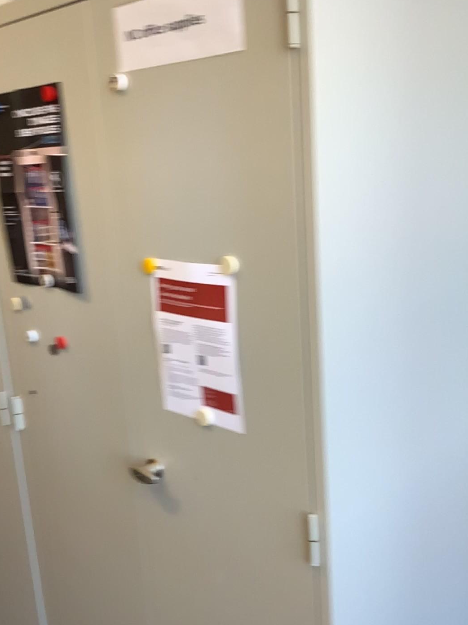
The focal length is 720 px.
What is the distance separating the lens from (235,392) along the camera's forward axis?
3.92 feet

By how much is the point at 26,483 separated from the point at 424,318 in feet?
4.00

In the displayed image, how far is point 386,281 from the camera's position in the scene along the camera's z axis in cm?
117

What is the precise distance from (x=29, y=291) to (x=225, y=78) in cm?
83

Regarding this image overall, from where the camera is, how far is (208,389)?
1.23m

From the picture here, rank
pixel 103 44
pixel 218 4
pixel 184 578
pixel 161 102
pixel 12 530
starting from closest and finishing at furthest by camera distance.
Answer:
pixel 218 4
pixel 161 102
pixel 103 44
pixel 184 578
pixel 12 530

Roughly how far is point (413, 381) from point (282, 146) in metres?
0.49

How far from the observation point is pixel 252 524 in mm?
1293

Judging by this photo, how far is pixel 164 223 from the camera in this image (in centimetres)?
126

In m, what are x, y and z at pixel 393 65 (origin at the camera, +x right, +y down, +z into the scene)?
(0.24, -0.38, 1.11)

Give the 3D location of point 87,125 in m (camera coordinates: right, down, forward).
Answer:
(-0.29, -0.36, 1.40)

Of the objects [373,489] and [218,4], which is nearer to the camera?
[218,4]

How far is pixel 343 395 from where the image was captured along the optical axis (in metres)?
1.12

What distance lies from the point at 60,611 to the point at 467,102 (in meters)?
1.66

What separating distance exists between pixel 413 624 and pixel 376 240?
764mm

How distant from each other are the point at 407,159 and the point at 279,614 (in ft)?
2.71

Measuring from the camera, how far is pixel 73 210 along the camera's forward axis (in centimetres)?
150

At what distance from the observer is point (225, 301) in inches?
45.9

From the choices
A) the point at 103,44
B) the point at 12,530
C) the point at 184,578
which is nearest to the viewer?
the point at 103,44

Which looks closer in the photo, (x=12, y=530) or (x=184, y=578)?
(x=184, y=578)

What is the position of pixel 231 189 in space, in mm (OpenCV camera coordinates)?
(-3, -193, 1134)

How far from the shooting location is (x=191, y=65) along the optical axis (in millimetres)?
1133

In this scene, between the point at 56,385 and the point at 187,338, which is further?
the point at 56,385
